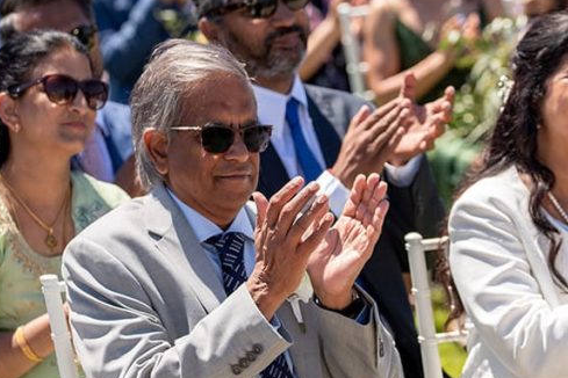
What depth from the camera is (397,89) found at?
6750 mm

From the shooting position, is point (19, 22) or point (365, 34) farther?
point (365, 34)

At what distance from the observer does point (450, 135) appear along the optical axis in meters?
7.34

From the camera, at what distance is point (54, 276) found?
159 inches

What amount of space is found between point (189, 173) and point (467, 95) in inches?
140

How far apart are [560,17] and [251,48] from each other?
3.39 ft

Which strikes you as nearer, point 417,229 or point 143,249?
point 143,249

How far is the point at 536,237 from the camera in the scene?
417 centimetres

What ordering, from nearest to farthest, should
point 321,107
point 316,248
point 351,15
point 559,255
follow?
point 316,248 < point 559,255 < point 321,107 < point 351,15

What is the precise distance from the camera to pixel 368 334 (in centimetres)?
362

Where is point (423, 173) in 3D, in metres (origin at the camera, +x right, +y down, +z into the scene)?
(0.40, -0.04, 4.84)

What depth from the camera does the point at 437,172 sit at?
728 centimetres

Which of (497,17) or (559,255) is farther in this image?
(497,17)

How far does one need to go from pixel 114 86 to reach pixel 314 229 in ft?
14.2

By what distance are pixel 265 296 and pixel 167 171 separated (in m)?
0.52

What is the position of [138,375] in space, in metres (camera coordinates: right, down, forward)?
(-0.29, 0.38, 3.45)

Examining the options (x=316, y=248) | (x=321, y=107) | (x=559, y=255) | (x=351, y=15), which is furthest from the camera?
(x=351, y=15)

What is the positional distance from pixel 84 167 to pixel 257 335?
209 cm

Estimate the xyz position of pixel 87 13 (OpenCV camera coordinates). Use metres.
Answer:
(-0.65, -0.58, 5.69)

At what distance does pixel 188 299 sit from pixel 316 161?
136 centimetres

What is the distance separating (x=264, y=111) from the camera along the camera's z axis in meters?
4.87

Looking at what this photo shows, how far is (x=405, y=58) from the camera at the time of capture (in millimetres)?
7160

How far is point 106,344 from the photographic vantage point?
3.52 meters
